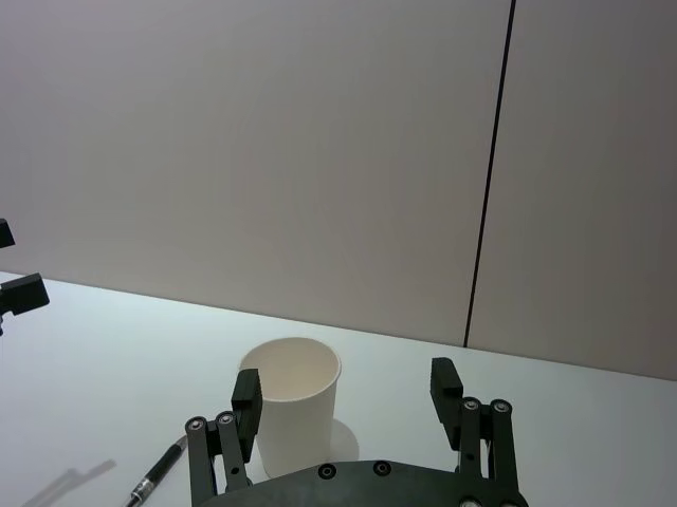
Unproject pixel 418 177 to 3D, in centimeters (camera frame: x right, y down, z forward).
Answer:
(10.1, -9.9, 54.3)

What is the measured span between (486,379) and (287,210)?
0.359 m

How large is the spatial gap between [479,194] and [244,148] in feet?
1.075

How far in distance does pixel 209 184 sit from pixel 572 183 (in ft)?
1.617

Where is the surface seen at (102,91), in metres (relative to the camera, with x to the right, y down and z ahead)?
(-0.347, -0.237, 0.600)

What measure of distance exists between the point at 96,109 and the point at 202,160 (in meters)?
0.177

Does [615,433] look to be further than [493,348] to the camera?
No

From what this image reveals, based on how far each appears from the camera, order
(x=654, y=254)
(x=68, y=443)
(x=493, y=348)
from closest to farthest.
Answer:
(x=68, y=443)
(x=654, y=254)
(x=493, y=348)

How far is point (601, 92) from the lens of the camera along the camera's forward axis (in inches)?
17.92

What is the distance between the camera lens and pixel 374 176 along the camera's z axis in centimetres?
55.7

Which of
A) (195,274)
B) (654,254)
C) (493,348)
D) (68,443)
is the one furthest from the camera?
(195,274)

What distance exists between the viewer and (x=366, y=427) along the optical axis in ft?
1.493

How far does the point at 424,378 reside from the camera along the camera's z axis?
1.760 ft

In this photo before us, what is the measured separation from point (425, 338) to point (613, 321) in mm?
248

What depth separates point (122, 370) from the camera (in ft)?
1.768

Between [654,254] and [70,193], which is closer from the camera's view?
[654,254]

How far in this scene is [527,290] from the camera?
0.558 meters

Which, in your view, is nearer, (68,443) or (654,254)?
(68,443)

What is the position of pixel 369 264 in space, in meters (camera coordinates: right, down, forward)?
(0.042, 0.016, 0.607)

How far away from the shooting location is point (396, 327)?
2.071 ft

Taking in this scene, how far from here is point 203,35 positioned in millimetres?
545

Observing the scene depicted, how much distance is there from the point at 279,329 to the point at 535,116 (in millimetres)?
451

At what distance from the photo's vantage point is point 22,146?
671 millimetres
